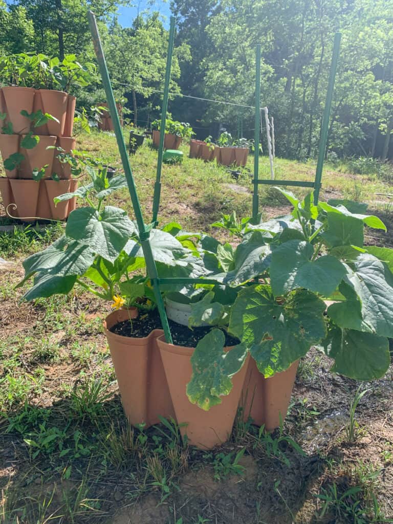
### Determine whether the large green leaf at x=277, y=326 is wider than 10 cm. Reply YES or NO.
YES

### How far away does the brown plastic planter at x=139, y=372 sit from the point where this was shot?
The camera is 113.7 cm from the brown plastic planter at x=139, y=372.

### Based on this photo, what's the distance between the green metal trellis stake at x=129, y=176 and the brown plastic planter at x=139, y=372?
The distance is about 46.9 cm.

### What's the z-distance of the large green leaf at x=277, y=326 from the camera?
Around 93.6 cm.

